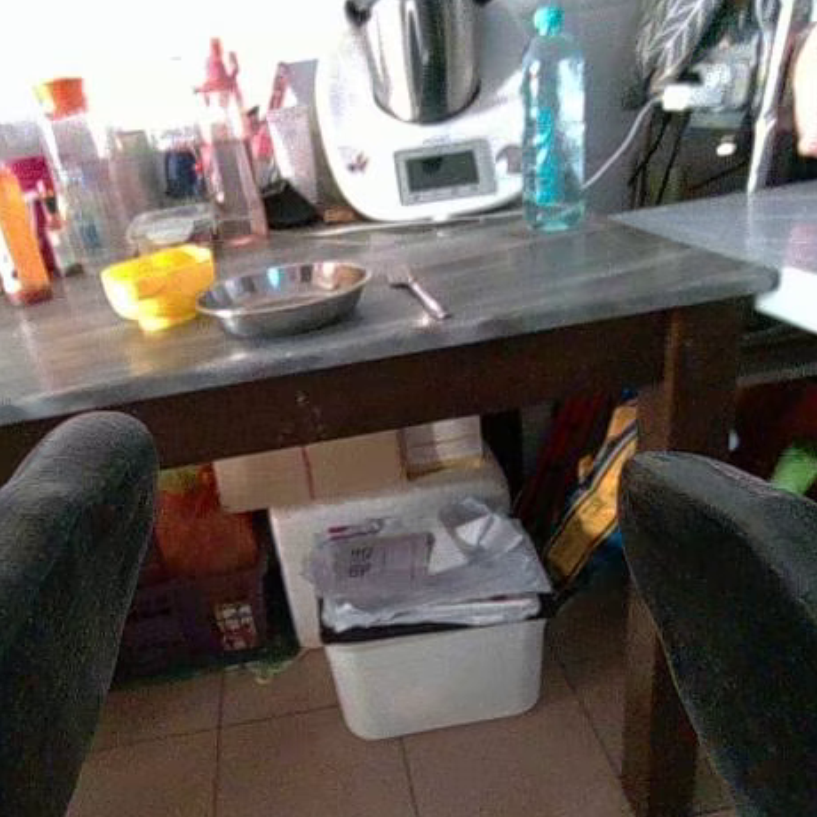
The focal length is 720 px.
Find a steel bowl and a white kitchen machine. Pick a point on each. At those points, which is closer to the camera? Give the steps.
Steel bowl: at (299, 286), depth ~ 71.1 cm
White kitchen machine: at (418, 100), depth ~ 95.0 cm
Compare the depths: 71.1 < 95.0
Closer to the camera: steel bowl
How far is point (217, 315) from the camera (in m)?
0.600
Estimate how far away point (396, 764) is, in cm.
105.4
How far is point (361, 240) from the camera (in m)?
0.937
